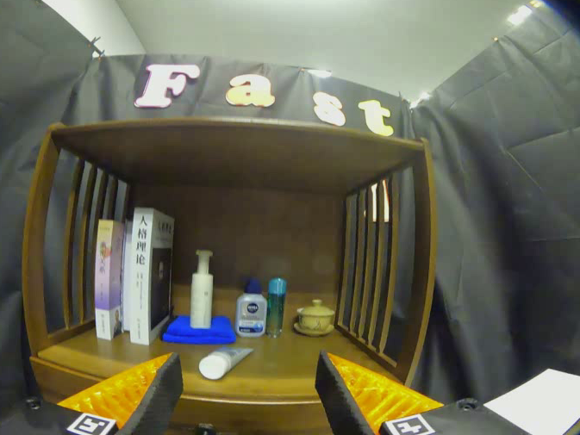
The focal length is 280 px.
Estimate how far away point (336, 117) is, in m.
1.18
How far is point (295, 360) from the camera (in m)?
0.43
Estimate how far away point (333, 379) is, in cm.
11.4
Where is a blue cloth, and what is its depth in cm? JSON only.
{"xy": [217, 335], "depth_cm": 48.9}
